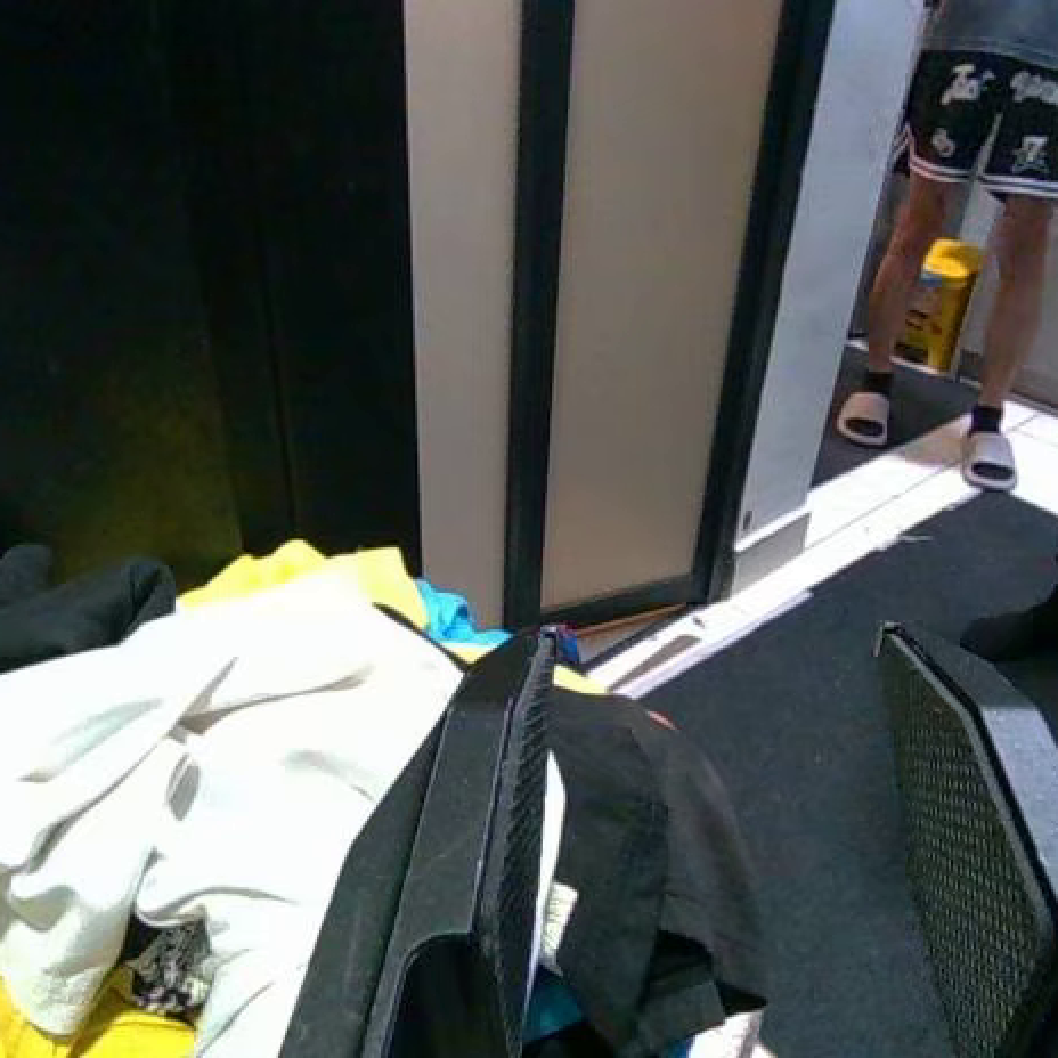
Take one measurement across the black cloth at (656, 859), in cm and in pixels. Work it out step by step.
Physical size: about 12.4 cm
Edge pixels: (651, 718), (664, 1048)
Size in pixels = sqrt((664 - 651)^2 + (1048 - 718)^2) = 330 px
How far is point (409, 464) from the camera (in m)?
0.604
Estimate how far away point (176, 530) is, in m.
0.484
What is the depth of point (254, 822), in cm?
27.1
